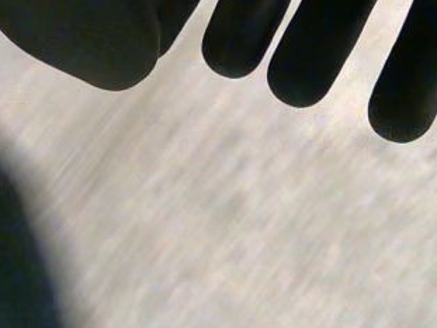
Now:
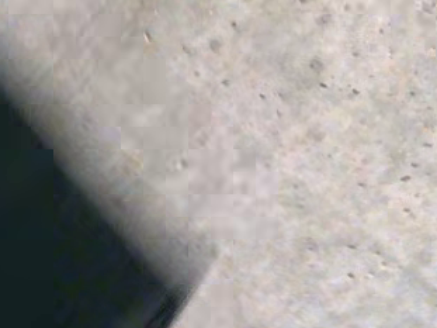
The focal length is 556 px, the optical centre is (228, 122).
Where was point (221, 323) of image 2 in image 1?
out of view
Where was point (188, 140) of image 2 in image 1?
[139, 262]
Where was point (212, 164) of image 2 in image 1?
[157, 280]
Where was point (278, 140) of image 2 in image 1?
[207, 260]
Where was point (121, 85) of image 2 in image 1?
[87, 219]
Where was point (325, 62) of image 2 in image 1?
[242, 198]
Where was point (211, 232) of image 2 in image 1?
out of view
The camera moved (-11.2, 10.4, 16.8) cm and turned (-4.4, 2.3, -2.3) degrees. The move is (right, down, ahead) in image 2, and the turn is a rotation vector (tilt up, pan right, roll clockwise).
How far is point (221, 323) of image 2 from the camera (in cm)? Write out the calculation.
Match in image 1: out of view, so can't triangulate
Depth ≈ 54.9 cm
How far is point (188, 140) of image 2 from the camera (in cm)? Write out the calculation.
Match in image 1: (139, 262)
Lens distortion: small
With the camera's turn undone = (139, 262) rotated by (4.4, -2.3, 2.3) degrees = (113, 214)
Parallax in x = 113 - 188 = -75 px
Pixels from centre = 113 - 228 = -115 px
Depth = (focal length · move right - pixels from centre · move ahead) / parallax = (556 · (-11.2) - (-115) · 16.8) / (-75) = (-6227.2 - (-1932)) / (-75) = -4295.2 / (-75) = 57.3 cm
